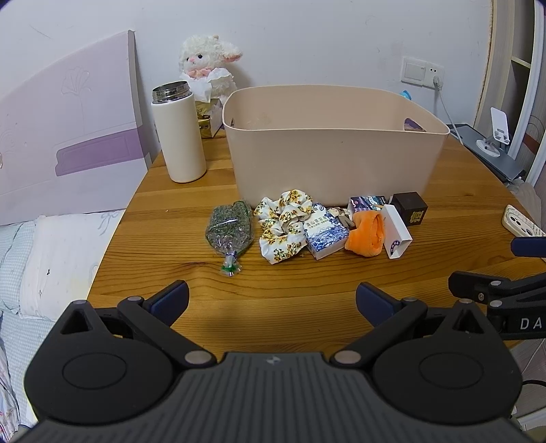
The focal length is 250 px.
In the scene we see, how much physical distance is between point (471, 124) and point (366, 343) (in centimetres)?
108.6

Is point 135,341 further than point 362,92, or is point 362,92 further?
point 362,92

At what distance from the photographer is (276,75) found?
2.067ft

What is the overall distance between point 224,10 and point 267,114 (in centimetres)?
39.1

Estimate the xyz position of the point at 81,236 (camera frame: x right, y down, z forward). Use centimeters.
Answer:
(-61.9, 4.5, 64.7)

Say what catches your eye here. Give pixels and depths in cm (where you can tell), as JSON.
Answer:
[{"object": "blue-and-white box", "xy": [326, 232], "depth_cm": 26.9}, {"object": "white thermos", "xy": [179, 133], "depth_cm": 33.0}, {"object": "dark patterned box", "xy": [367, 203], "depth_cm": 29.8}, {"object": "dark cube", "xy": [410, 209], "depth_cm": 28.1}, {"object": "phone", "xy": [522, 227]}, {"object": "beige plastic bin", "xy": [334, 160], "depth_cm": 26.7}]

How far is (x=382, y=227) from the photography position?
270mm

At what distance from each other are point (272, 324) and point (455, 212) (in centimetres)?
31.6

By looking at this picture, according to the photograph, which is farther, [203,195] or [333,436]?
[203,195]

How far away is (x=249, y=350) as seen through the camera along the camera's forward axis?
0.651 ft

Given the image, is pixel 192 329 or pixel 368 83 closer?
pixel 192 329

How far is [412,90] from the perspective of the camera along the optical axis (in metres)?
0.655

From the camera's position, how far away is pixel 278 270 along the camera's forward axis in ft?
0.858

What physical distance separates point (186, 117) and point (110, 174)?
50.4 cm

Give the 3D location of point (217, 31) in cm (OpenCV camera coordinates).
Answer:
(-15.1, -51.0, 52.4)

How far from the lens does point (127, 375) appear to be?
0.152ft

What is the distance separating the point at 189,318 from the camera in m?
0.221

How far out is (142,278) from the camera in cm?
25.6
